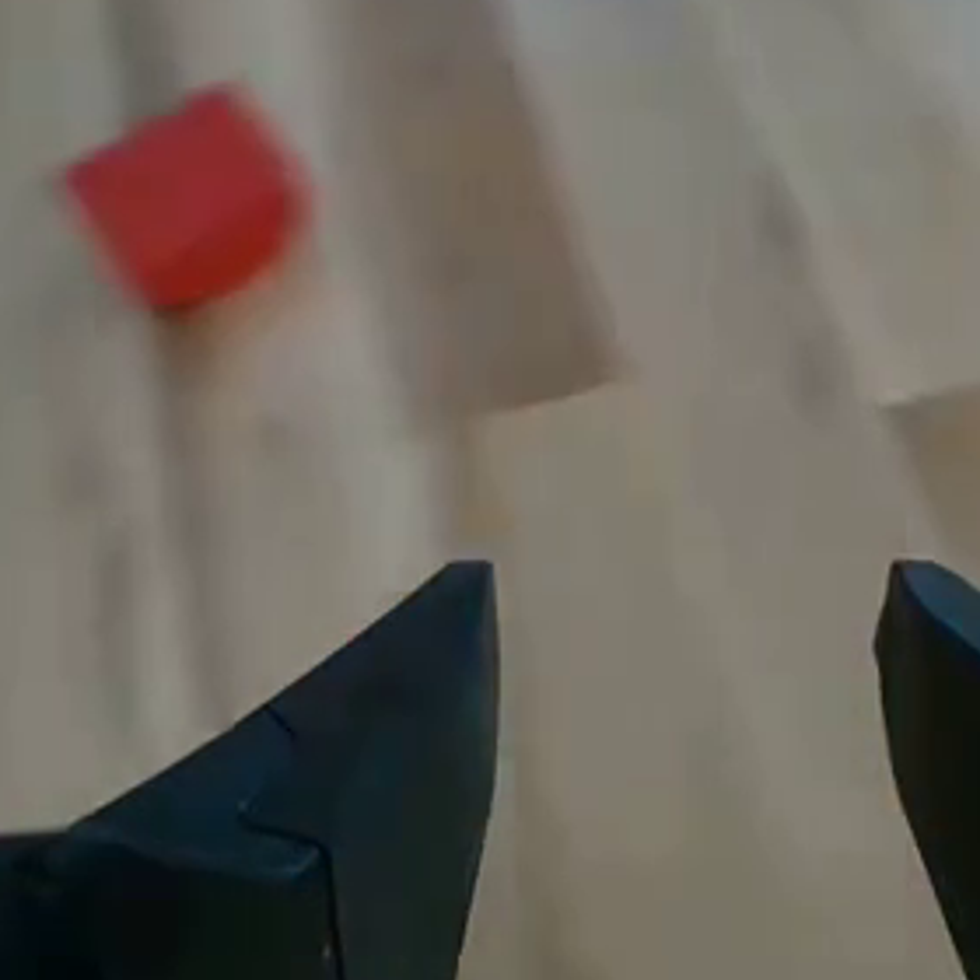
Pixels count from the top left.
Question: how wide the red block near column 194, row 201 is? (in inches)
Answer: Roughly 1.4 inches

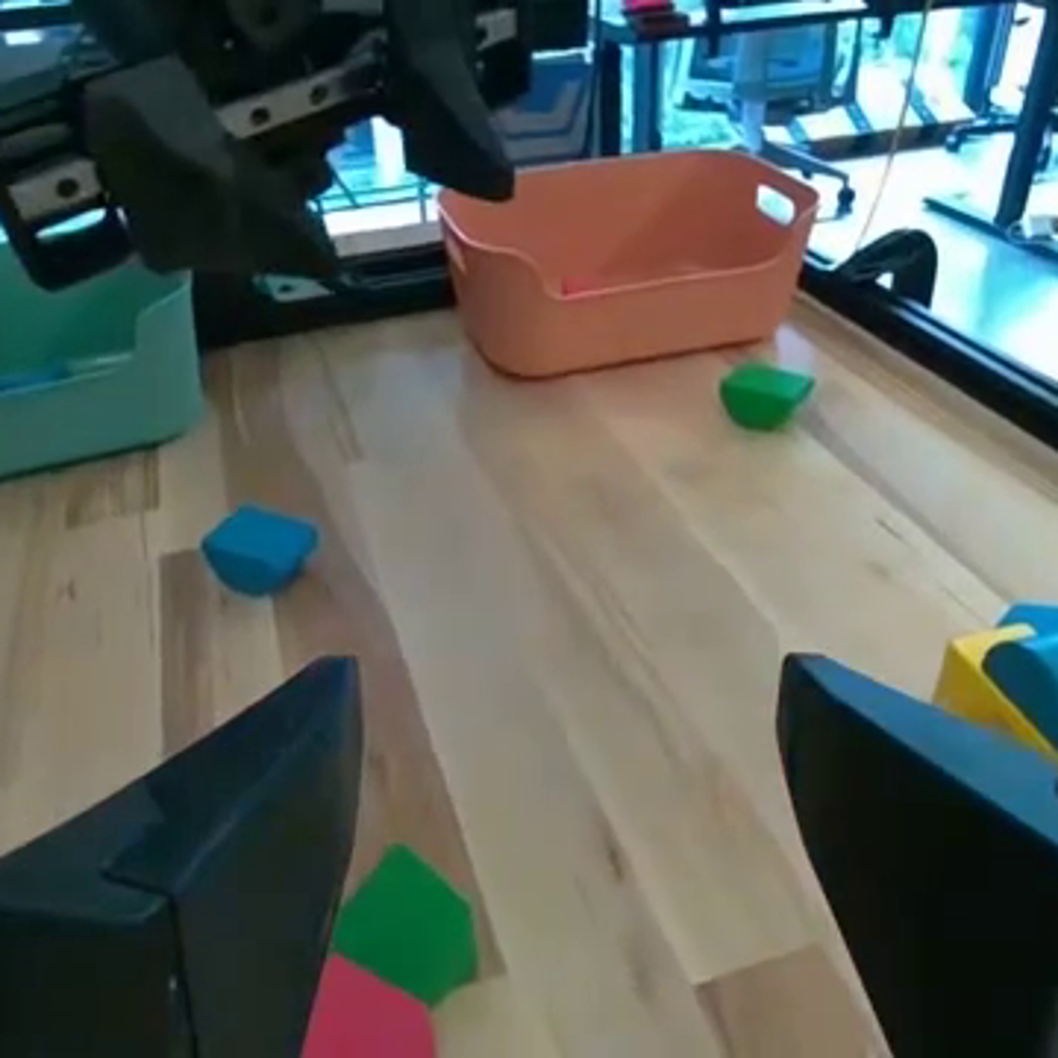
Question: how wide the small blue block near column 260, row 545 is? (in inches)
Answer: Roughly 1.4 inches

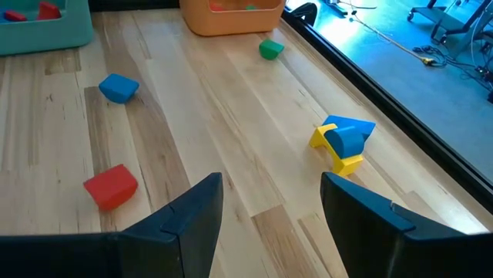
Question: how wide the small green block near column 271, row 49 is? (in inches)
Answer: Roughly 1.4 inches

